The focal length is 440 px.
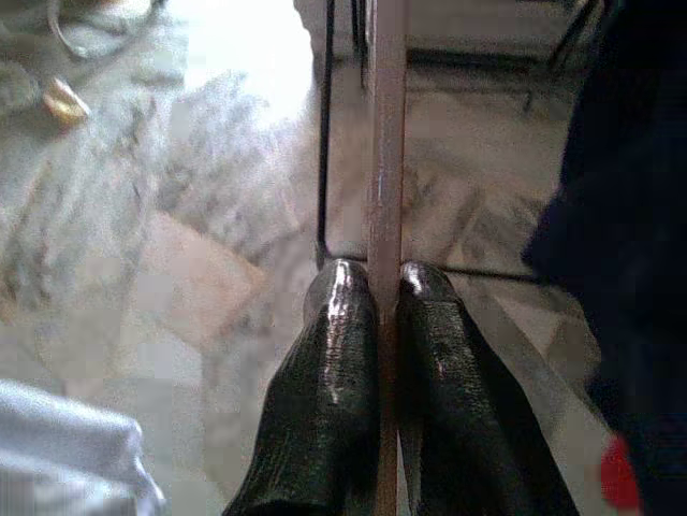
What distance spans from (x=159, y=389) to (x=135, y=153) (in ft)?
2.01

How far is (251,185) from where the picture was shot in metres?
1.00

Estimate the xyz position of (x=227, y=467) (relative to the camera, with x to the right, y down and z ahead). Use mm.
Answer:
(-179, 326, 665)

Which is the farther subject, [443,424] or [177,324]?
[177,324]

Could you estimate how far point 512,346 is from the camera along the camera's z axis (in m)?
0.78

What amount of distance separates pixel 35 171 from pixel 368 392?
1.23m

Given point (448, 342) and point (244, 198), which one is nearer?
point (448, 342)

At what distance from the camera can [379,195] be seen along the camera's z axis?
8.2cm

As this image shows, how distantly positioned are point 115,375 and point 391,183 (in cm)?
81.2

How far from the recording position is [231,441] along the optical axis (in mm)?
687

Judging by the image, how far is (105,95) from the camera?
1205 mm

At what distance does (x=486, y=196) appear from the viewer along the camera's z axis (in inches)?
38.76

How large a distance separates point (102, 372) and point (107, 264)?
228mm

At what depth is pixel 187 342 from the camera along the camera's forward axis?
785 mm

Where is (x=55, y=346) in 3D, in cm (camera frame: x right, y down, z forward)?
(-52.0, 16.7, 78.1)

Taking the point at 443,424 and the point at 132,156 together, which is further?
the point at 132,156

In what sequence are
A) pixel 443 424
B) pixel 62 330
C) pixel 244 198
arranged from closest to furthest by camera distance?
pixel 443 424 < pixel 62 330 < pixel 244 198

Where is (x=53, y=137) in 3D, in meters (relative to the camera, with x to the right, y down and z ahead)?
(-0.739, -0.296, 1.101)

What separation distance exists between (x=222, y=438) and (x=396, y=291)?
0.70 m

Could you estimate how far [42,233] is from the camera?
921 mm

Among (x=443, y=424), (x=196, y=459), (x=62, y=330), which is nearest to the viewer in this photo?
(x=443, y=424)

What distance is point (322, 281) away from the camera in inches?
3.45

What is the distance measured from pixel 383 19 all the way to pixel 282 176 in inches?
38.07
